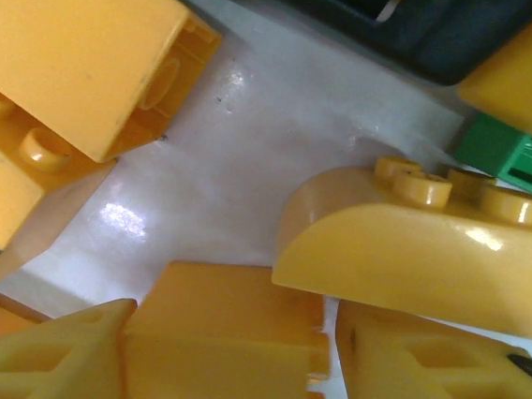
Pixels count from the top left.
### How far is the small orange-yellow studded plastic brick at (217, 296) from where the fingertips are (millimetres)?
10 millimetres from the fingertips.

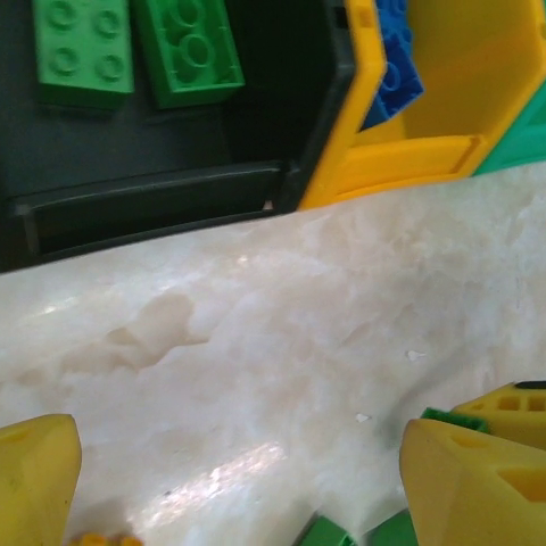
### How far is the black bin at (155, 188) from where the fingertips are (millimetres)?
87 millimetres from the fingertips.

